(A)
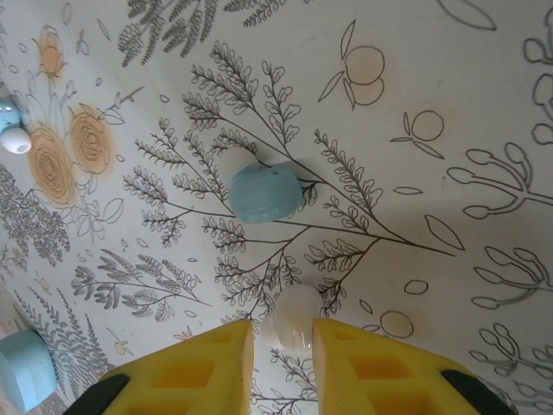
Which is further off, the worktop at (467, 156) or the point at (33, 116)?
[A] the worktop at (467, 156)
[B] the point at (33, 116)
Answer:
[B] the point at (33, 116)
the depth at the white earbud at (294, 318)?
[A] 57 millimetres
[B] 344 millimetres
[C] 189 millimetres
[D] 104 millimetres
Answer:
[D] 104 millimetres
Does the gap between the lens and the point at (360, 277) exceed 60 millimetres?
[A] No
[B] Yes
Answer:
[B] Yes
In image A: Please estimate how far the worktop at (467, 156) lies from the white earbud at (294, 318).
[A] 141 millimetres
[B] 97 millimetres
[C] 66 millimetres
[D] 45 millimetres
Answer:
[C] 66 millimetres
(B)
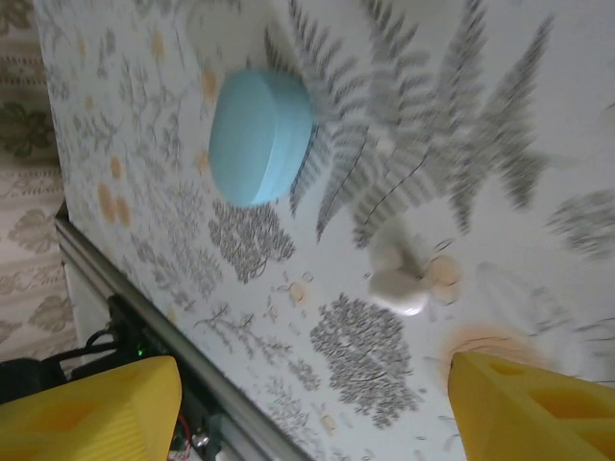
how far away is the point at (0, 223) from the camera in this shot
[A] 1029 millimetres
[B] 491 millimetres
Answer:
[B] 491 millimetres
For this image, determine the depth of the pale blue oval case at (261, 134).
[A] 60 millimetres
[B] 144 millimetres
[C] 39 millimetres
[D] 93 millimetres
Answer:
[B] 144 millimetres
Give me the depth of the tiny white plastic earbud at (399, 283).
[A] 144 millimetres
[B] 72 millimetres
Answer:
[A] 144 millimetres
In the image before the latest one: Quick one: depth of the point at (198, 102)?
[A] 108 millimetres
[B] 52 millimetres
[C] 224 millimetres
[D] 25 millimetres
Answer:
[A] 108 millimetres
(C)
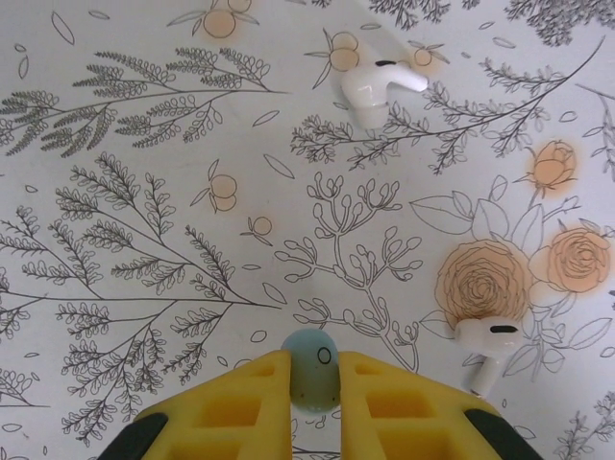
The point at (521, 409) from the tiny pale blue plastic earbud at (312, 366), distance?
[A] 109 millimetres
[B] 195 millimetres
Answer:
[A] 109 millimetres
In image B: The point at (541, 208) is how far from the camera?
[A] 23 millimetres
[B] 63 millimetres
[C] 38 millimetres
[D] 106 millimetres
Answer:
[D] 106 millimetres
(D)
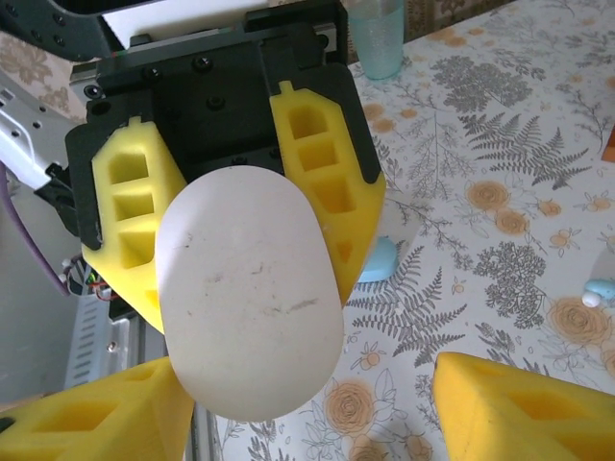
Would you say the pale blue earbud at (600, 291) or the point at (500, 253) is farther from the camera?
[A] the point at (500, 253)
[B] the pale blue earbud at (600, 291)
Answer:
[A] the point at (500, 253)
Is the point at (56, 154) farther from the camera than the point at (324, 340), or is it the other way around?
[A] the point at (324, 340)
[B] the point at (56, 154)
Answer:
[B] the point at (56, 154)
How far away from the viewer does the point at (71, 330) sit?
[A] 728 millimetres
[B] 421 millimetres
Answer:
[B] 421 millimetres
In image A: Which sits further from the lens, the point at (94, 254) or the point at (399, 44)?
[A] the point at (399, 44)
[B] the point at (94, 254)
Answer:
[B] the point at (94, 254)
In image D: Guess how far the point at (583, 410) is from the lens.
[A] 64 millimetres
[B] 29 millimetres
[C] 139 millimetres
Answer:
[A] 64 millimetres
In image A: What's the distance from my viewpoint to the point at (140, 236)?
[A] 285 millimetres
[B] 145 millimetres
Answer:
[B] 145 millimetres
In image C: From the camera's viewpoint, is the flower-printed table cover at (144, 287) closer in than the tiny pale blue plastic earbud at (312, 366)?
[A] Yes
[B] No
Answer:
[B] No
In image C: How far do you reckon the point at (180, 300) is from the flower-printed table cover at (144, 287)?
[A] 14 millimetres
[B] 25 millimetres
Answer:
[A] 14 millimetres
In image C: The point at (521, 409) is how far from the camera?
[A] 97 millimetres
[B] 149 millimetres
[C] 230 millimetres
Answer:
[B] 149 millimetres
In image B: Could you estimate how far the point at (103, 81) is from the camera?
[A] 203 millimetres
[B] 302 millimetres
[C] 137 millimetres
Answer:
[B] 302 millimetres
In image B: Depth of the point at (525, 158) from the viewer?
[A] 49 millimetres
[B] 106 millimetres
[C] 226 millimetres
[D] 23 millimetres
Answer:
[B] 106 millimetres
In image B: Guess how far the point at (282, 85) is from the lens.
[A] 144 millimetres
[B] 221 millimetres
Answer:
[A] 144 millimetres
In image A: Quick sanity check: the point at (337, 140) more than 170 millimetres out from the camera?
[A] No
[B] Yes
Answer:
[A] No
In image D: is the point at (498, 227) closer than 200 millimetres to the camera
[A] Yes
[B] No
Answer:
[B] No
